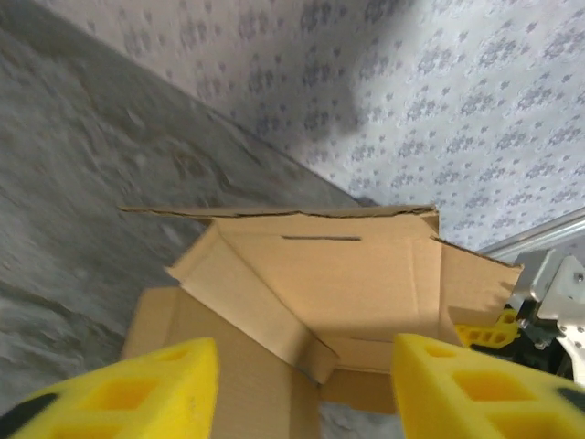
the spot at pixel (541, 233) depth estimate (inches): 32.6
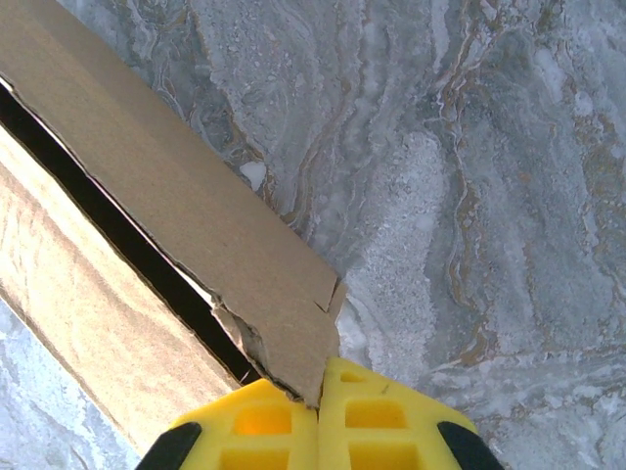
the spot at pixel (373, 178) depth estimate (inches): 10.7
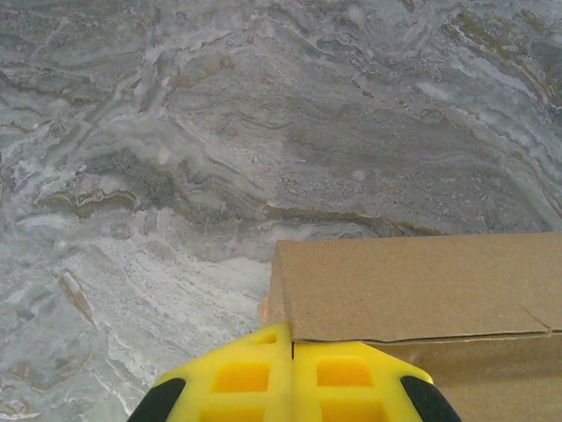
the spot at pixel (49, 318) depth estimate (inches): 11.0
